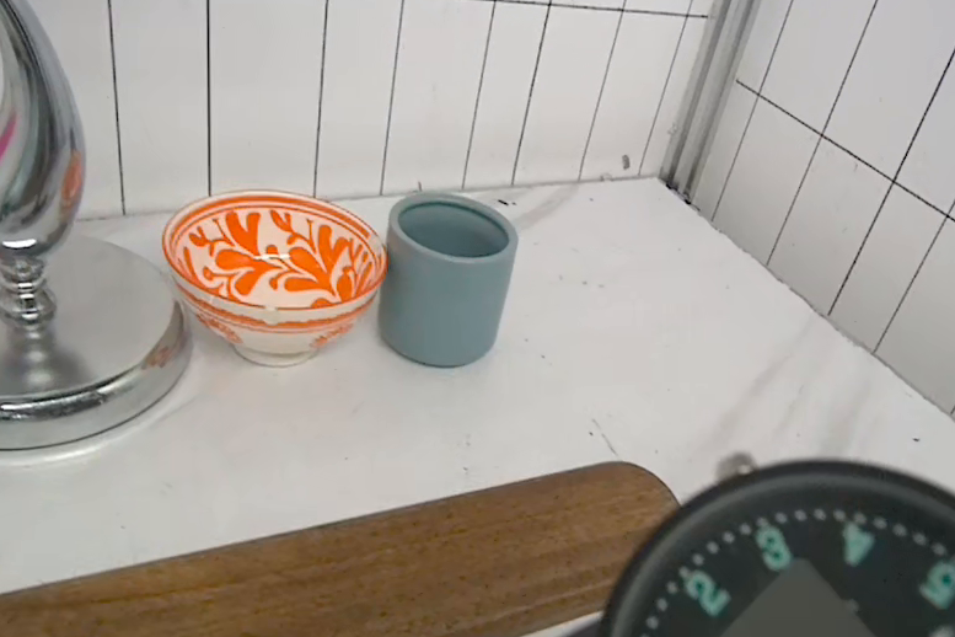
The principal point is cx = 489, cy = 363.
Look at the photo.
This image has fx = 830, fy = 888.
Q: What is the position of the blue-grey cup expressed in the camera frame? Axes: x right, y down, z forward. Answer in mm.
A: [-65, -43, 459]
